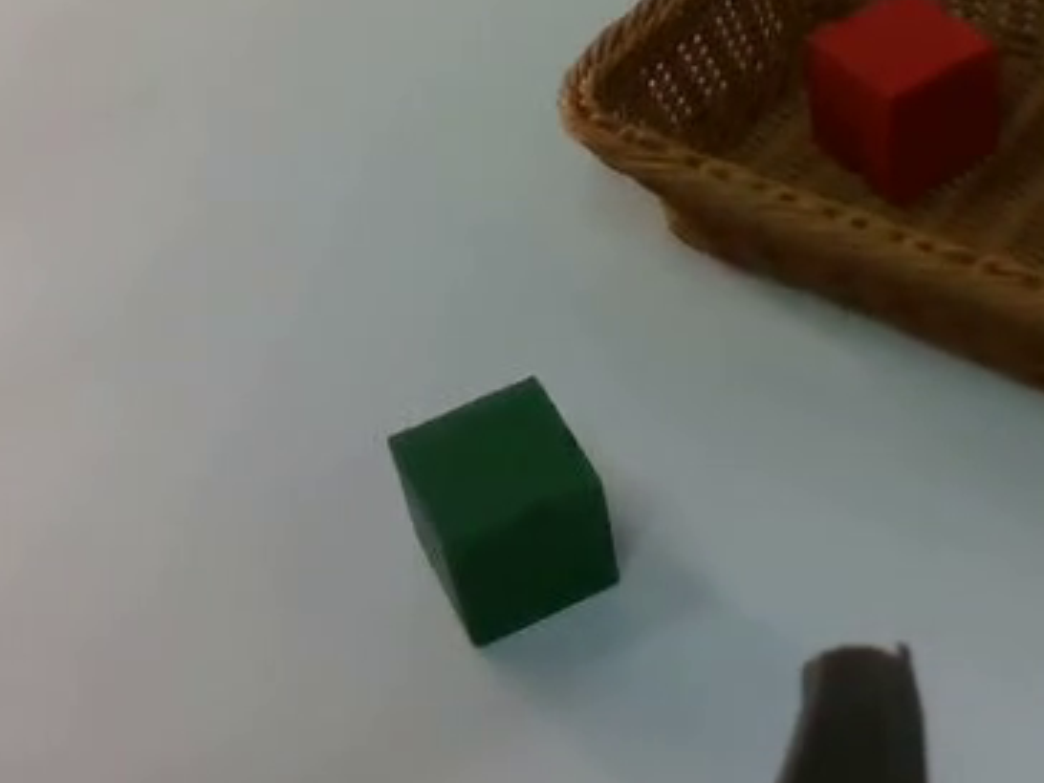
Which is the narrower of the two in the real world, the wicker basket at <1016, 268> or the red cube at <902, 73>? the red cube
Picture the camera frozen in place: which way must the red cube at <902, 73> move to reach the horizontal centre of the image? left
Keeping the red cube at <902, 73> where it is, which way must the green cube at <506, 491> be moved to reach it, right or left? right
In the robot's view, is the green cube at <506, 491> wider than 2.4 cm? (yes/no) yes
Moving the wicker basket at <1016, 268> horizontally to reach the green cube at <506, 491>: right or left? left
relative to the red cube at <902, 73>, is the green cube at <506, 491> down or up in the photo down
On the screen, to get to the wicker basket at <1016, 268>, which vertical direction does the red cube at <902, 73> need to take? down
